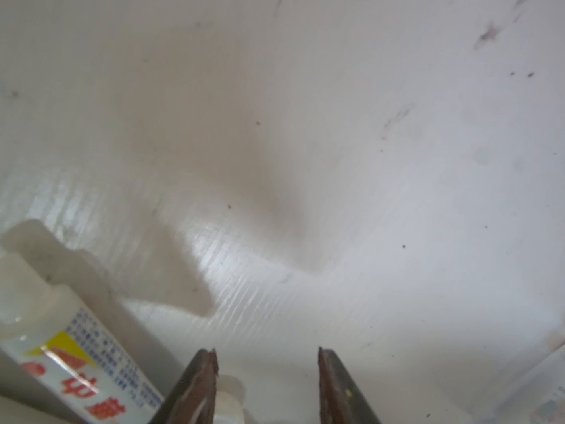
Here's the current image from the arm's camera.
Which one is closer up, pixel column 204, row 177 or pixel column 390, row 196? pixel column 204, row 177
Farther one, pixel column 227, row 155 or pixel column 496, row 61? pixel column 496, row 61
what's the real distance pixel column 201, row 244 to pixel column 204, row 177
Round it. approximately 2 centimeters
How far apart are pixel column 390, row 196 and pixel column 496, row 61 in real space, point to point? Round it. approximately 6 centimeters
Which is closest to the camera between pixel column 26, row 135 and pixel column 201, row 244? pixel column 26, row 135
